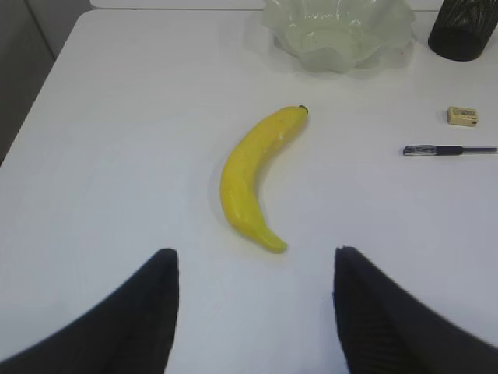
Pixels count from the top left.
How do the plate and the banana compare, which is closer to the camera?
the banana

Would you say the eraser is wider than 1 cm? Reply YES or NO.
YES

What's the range from the camera to the eraser?
47.9 cm

